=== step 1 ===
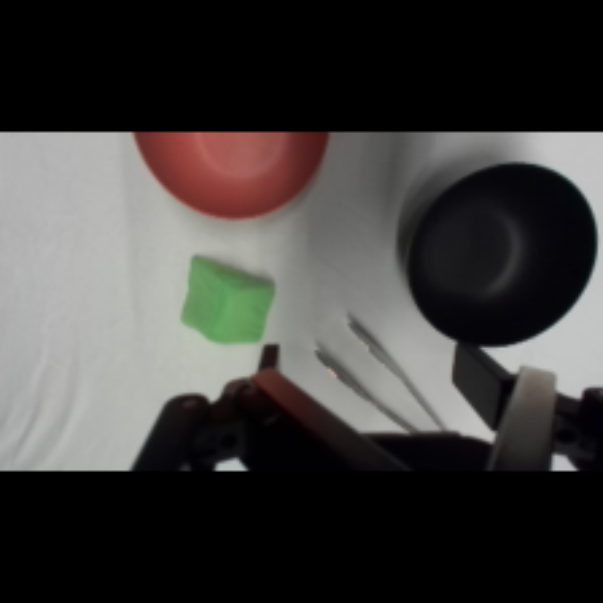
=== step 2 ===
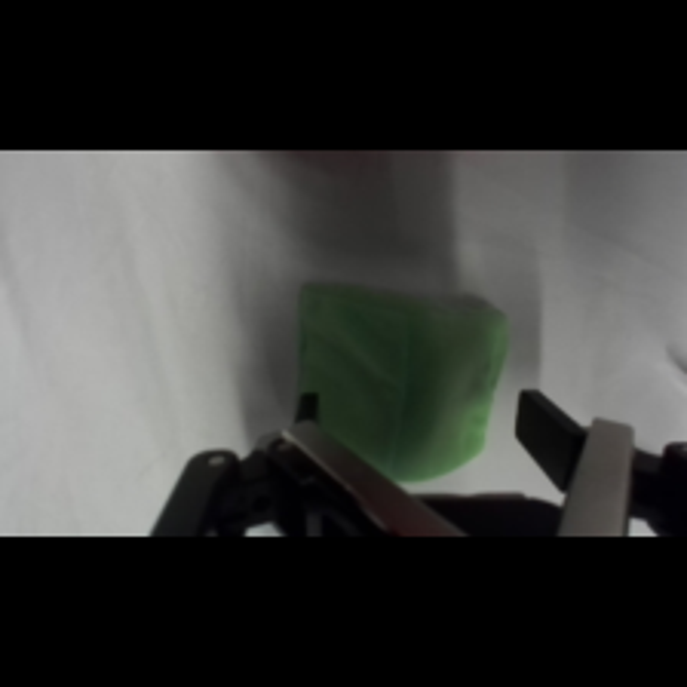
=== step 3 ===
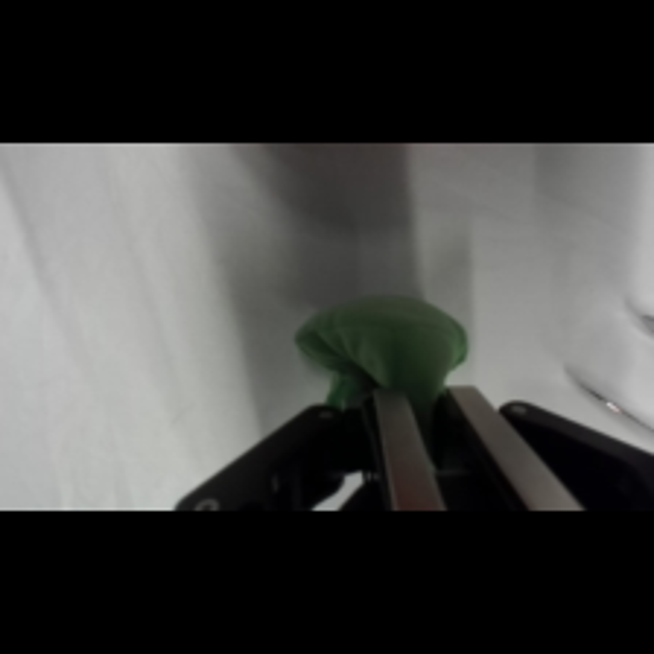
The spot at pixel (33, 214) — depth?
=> 185 mm.
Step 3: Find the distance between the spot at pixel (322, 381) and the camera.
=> 217 mm.
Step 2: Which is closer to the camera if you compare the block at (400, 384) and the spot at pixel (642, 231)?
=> The block at (400, 384).
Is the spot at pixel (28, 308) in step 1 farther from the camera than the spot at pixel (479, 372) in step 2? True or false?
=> True.
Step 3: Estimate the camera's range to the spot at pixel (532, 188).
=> 190 mm.
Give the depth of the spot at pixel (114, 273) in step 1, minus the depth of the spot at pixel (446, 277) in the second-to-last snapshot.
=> 199 mm.
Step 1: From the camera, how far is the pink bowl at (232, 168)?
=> 339 mm.
